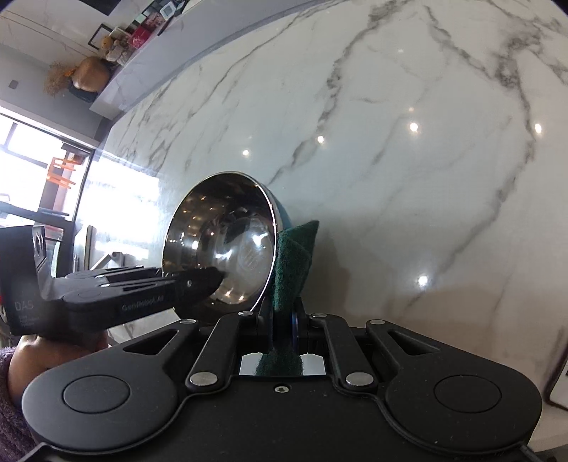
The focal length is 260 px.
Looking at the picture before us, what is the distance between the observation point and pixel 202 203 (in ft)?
0.74

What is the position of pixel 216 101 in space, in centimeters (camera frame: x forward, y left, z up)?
(37.7, 10.6, 22.1)

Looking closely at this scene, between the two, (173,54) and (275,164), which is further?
(173,54)

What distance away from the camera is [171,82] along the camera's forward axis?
513 millimetres

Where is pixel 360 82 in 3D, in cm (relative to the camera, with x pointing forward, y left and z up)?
(24.7, -8.6, 17.1)

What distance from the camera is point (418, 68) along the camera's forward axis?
0.21 metres

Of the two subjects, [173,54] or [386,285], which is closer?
[386,285]

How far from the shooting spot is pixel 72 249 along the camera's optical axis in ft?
6.58

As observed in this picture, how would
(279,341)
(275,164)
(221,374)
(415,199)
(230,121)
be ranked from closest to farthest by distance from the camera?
(221,374)
(279,341)
(415,199)
(275,164)
(230,121)

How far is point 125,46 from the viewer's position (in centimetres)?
139.3

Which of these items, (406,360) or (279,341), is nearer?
(406,360)

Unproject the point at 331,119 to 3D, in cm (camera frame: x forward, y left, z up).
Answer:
(25.7, -5.2, 12.6)

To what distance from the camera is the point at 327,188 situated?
0.24m

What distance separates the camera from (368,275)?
208mm

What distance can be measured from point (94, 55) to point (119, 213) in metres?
2.21

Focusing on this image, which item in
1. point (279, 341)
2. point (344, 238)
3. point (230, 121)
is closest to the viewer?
point (279, 341)

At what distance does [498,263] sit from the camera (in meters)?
0.15

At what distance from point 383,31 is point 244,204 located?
0.28 metres

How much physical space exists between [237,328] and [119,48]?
2.35 meters

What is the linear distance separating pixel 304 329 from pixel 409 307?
12.7 cm

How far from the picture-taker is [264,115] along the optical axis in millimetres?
311

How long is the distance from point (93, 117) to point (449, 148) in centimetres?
305.2

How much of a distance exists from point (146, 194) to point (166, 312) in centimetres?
22.1
